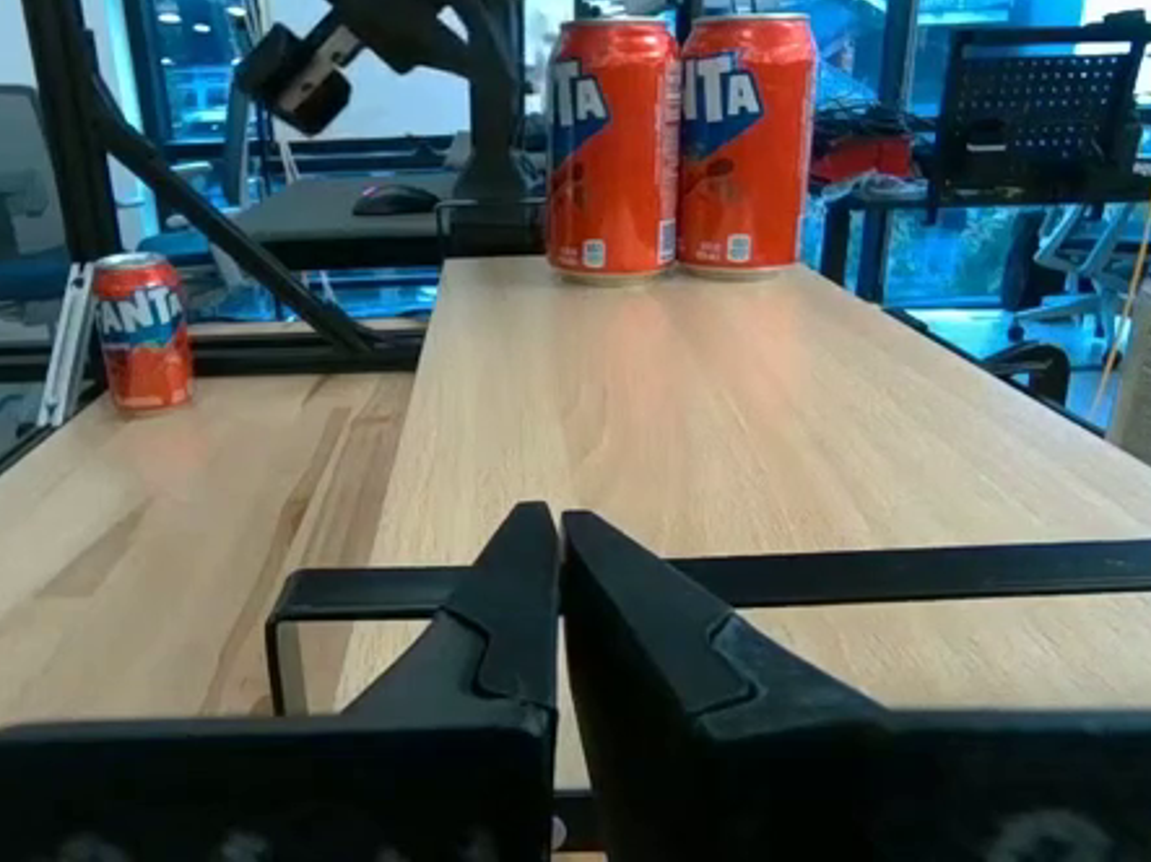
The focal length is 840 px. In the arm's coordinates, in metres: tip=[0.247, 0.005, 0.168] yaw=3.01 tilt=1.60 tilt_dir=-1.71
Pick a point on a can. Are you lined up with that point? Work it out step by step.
Can: at (746, 86)
Spot straight below the gripper: (571, 790)
Offset right in the picture ~ 0.109 m
Offset up in the picture ~ 0.315 m
Picture right, in the arm's axes = (cos(yaw), sin(yaw)) = (cos(3.01), sin(3.01)) = (-0.991, 0.131)
Picture up, in the arm's axes = (-sin(yaw), cos(yaw)) = (-0.131, -0.991)
Move = offset right * picture right + offset up * picture up = 0.109 * (-0.991, 0.131) + 0.315 * (-0.131, -0.991) = (-0.149, -0.298) m
Target = tip + move = (0.247, 0.005) + (-0.149, -0.298) = (0.098, -0.293) m
Distance to move = sqrt((-0.149)**2 + (-0.298)**2) = 0.333 m
Lined up (within 0.02 m)? 0.333 >= 0.02, so no
